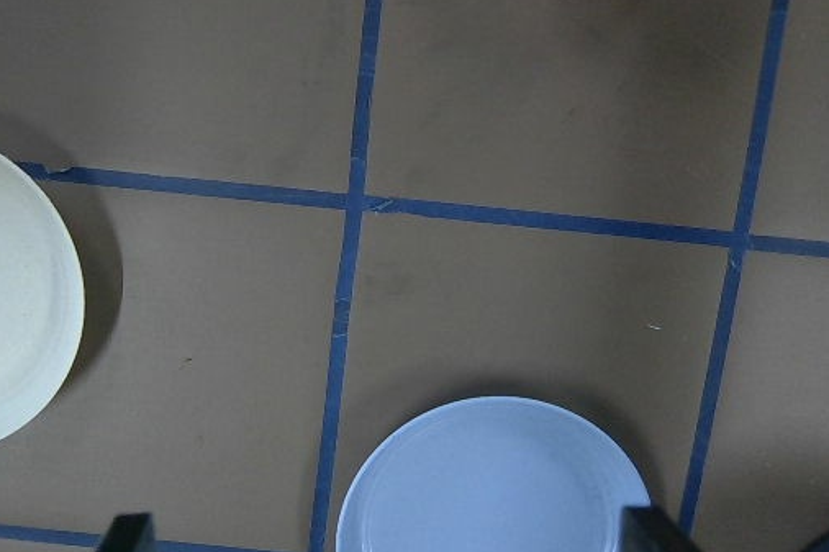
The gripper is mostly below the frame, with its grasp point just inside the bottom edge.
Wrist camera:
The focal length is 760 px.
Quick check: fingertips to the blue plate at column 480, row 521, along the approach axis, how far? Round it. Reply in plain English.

Moving straight along its axis, the tool tip reaches the level of the blue plate at column 480, row 521 after 13 in.

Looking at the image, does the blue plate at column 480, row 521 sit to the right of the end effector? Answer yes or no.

Yes.

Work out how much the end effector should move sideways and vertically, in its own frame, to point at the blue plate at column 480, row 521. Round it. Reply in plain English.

To line the gripper up with the blue plate at column 480, row 521 in its own frame, it should move 3 in right and 6 in down.

